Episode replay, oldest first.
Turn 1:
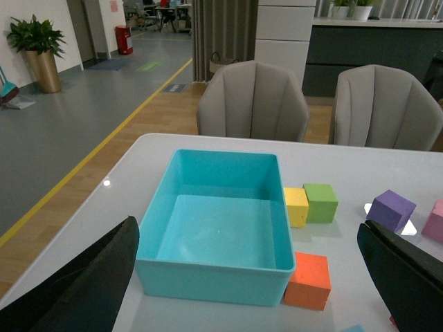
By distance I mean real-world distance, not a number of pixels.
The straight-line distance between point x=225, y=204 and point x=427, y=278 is 57.5 centimeters.
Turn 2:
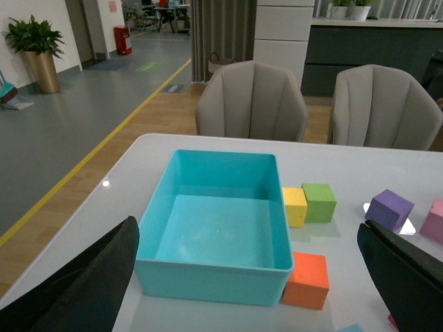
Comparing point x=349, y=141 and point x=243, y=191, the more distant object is point x=349, y=141.
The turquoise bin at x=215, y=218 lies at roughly 60.6 centimeters from the camera.
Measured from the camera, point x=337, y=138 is 100.5 centimeters away.
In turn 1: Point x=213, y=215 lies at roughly 61.2 centimeters from the camera.
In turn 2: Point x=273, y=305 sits 42.9 centimeters from the camera.
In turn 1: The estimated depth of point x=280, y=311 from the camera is 43.0 centimeters.
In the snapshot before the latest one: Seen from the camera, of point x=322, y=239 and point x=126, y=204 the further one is point x=126, y=204.
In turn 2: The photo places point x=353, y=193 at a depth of 69.0 centimeters.
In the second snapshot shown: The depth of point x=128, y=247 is 9.1 centimeters.
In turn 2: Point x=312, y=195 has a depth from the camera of 57.4 centimeters.
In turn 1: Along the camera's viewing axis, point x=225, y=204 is 64.1 centimeters out.
